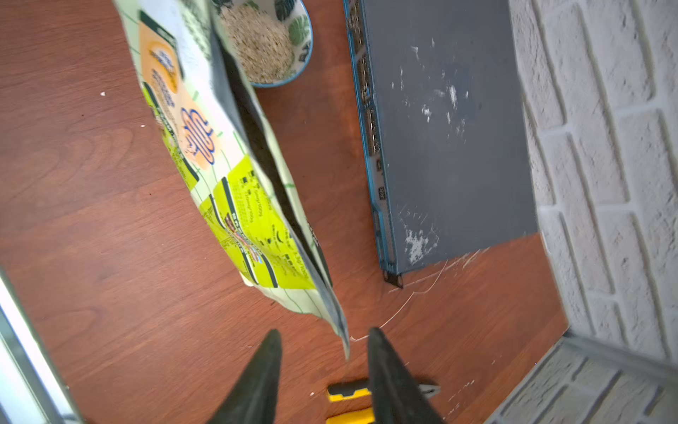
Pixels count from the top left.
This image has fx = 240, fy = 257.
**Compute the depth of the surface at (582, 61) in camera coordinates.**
37.3 centimetres.

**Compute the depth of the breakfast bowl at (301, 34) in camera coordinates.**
27.3 centimetres.

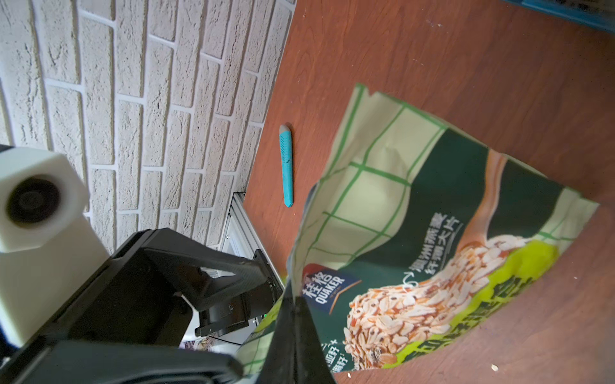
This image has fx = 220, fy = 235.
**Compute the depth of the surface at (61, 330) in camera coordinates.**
9.6 centimetres.

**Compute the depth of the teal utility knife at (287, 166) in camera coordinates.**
42.9 centimetres.

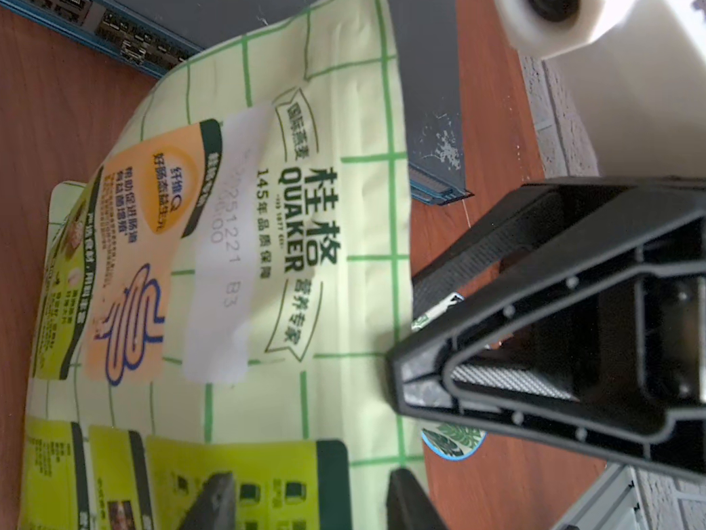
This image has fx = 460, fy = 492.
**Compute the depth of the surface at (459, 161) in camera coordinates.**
45.2 centimetres.

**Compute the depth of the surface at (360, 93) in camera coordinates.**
11.7 centimetres.

